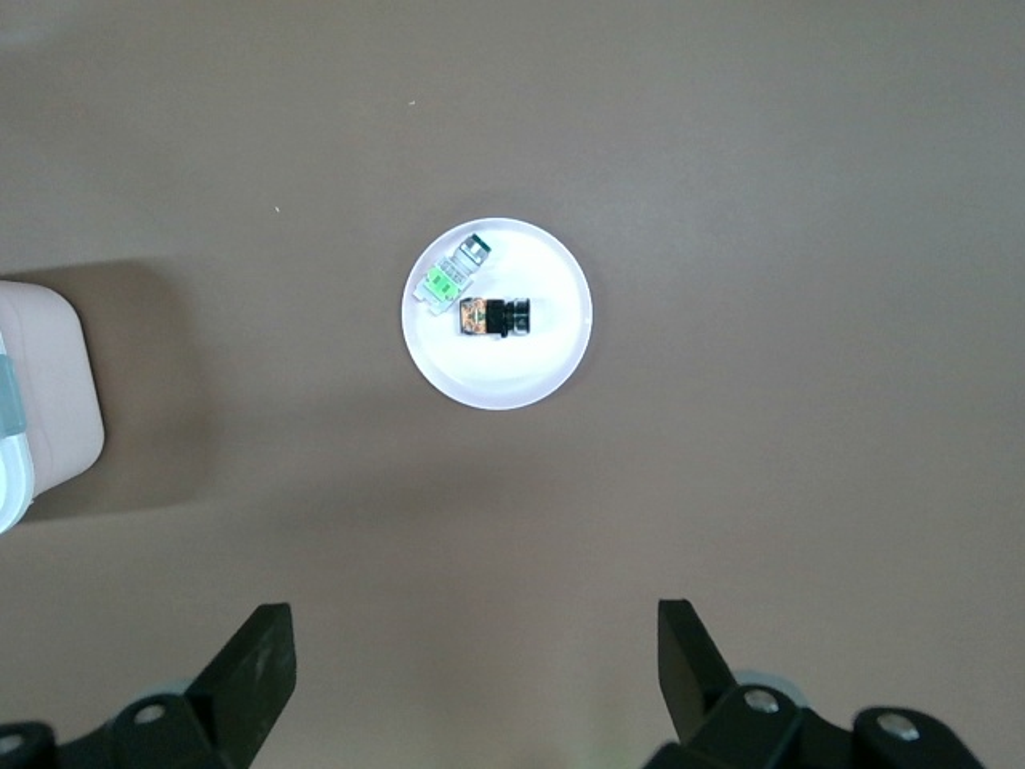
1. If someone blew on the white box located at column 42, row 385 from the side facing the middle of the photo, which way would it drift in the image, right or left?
left
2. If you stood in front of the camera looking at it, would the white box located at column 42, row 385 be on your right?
yes
